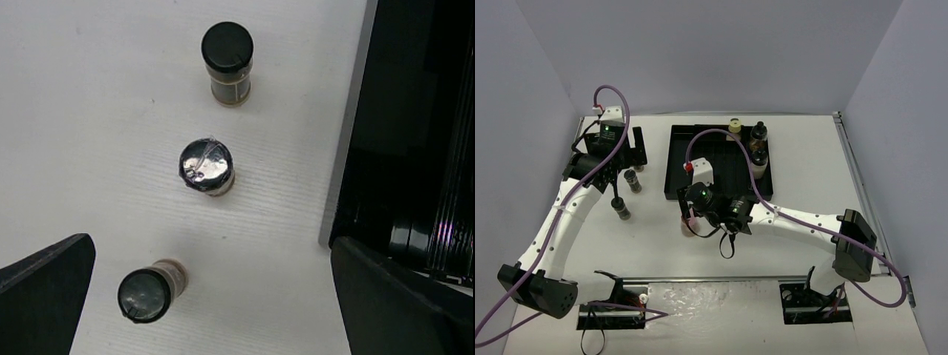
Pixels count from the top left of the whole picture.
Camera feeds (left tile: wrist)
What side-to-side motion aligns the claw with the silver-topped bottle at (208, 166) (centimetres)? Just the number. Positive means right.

-1.0

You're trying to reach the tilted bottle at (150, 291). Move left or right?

left

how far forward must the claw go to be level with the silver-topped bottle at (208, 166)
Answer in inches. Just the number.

5.3

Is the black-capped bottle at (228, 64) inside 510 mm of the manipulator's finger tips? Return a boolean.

True

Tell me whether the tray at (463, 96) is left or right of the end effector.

right

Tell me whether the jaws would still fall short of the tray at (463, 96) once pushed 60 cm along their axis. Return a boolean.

False

